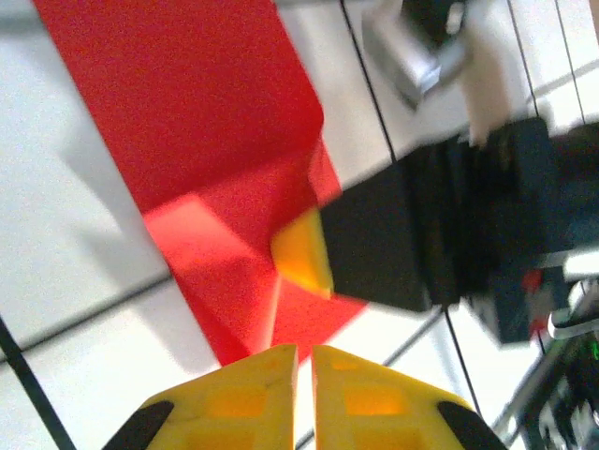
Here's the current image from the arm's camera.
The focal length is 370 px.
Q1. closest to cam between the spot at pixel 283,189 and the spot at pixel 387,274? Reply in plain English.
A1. That would be the spot at pixel 387,274.

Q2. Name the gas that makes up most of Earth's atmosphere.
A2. Nitrogen

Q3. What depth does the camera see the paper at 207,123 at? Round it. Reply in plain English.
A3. Close to 0.16 meters.

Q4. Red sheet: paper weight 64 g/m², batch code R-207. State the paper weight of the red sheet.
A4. 64 g/m²

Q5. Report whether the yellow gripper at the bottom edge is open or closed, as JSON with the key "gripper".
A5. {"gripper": "closed"}

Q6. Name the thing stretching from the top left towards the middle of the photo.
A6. It is a red sheet that looks like paper.

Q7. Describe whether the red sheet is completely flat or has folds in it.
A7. It has folds in it near its lower end.

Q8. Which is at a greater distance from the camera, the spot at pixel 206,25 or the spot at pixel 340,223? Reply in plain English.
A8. The spot at pixel 206,25 is the farther one.

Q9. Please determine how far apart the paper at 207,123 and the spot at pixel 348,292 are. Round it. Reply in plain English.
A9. roughly 0.09 meters

